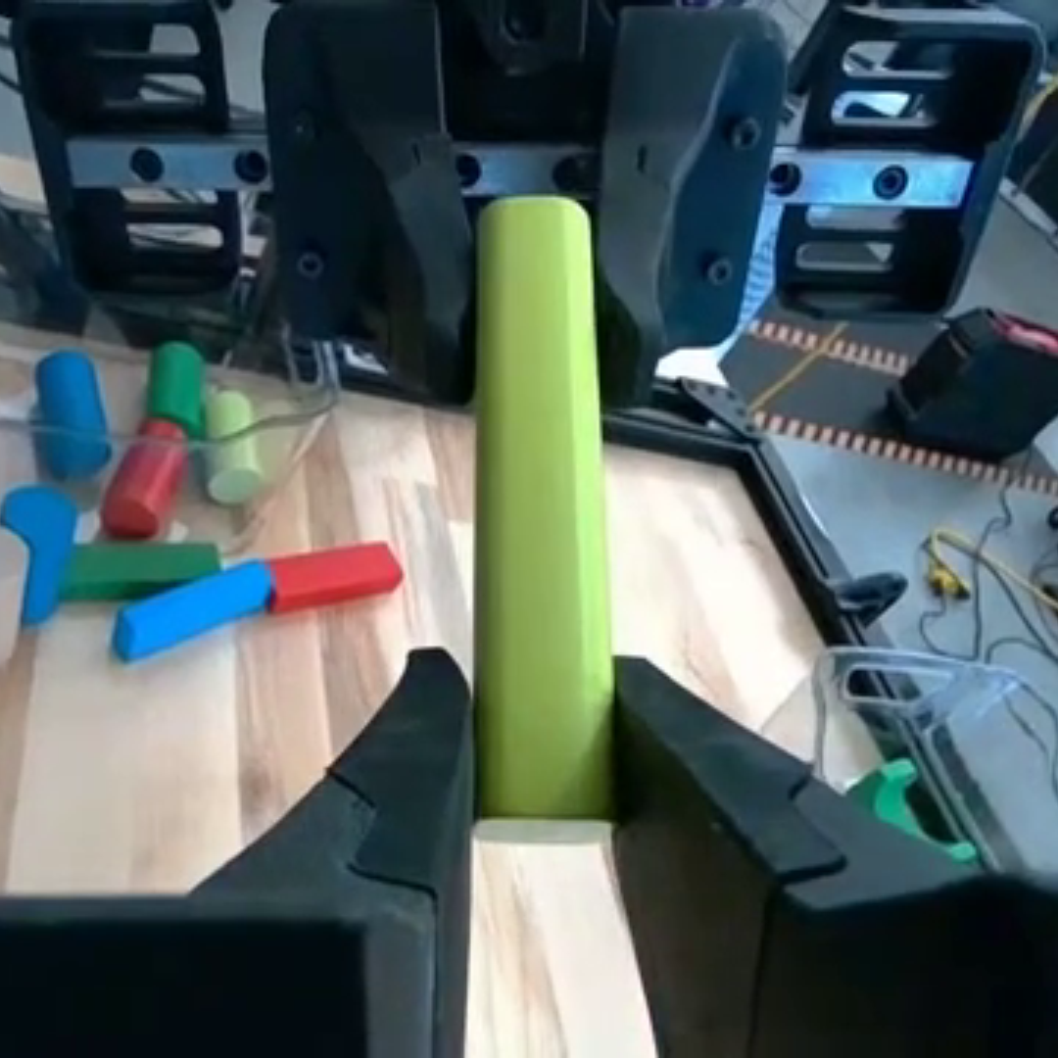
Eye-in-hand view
With only the camera's flash lighting them and equally reflective surfaces, which should I tell someone will look brighter, the yellow-green bar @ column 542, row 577 or the blue block @ column 157, row 621?
the yellow-green bar
If a person described the green block @ column 119, row 571 as being to the left of the yellow-green bar here, did they get it right?
yes
If the image were flipped left-to-right, on which side of the green block @ column 119, row 571 would the yellow-green bar be, left or right?
left
